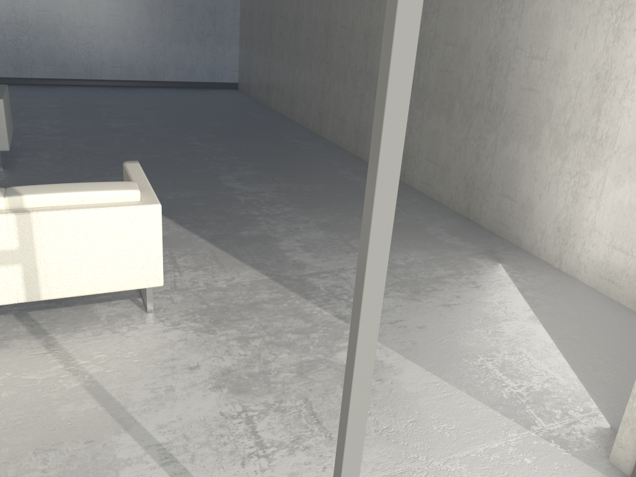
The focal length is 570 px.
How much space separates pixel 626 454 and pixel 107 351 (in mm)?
2177

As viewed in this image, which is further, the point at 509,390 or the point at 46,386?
the point at 509,390

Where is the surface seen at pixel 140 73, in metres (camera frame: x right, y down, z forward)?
(-2.93, -2.73, 9.52)

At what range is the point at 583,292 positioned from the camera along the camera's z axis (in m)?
3.57

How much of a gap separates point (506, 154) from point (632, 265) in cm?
125

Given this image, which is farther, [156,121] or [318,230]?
[156,121]

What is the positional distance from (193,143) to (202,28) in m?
4.18

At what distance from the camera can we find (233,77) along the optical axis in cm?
1016

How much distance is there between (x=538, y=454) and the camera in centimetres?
220

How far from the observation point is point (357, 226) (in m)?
4.34

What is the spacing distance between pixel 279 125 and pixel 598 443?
6.04 metres

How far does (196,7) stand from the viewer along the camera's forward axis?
947 cm

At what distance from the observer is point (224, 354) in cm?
266

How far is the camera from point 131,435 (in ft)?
7.00

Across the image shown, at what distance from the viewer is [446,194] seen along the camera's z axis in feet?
16.2

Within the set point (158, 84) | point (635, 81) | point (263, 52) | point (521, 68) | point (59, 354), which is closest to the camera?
point (59, 354)

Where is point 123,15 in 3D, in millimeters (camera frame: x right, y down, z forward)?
(-3078, -3519, 9087)

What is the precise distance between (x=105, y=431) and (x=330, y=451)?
841 mm

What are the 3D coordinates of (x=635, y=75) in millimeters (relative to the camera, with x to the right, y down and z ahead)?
(1804, -928, 3244)

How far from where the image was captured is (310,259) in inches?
146

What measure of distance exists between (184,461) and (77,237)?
117cm

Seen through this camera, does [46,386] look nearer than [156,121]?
Yes

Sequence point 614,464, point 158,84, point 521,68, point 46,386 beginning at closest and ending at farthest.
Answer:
1. point 614,464
2. point 46,386
3. point 521,68
4. point 158,84
